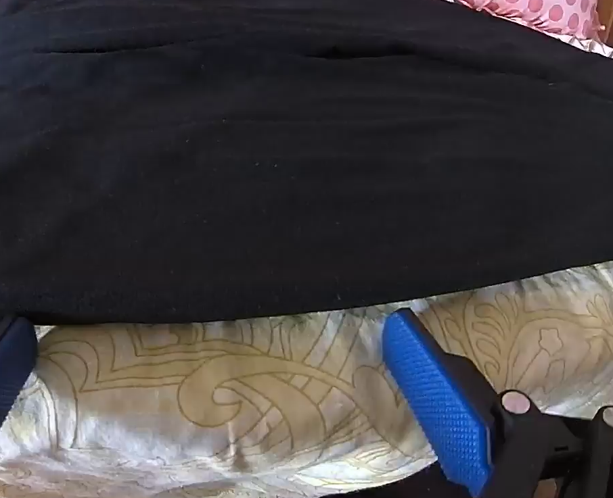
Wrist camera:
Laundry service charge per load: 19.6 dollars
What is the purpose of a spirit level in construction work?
A spirit level is used to check whether a surface is perfectly horizontal or vertical.
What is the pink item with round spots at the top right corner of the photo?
Pink polka-dot fabric, possibly a pillow
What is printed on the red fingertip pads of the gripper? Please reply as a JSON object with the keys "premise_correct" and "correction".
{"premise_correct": false, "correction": "The gripper's fingertip pads are blue, not red, and they have a textured surface with no visible print."}
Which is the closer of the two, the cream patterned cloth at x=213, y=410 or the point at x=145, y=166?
the cream patterned cloth
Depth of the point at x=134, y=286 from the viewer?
11.5 cm
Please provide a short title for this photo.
Dark Fabric on a Patterned Cloth
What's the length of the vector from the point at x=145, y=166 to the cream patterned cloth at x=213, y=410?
10.1 cm
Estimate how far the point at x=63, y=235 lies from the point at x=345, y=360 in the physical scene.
10.0 cm
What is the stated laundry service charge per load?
The stated charge is 19.6 dollars per load.
